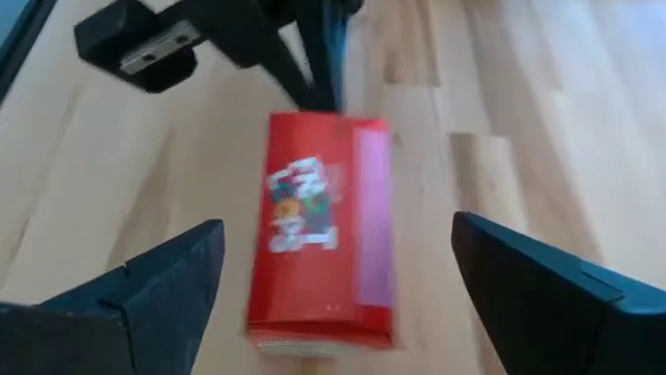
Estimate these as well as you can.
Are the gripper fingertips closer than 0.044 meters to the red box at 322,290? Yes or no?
yes
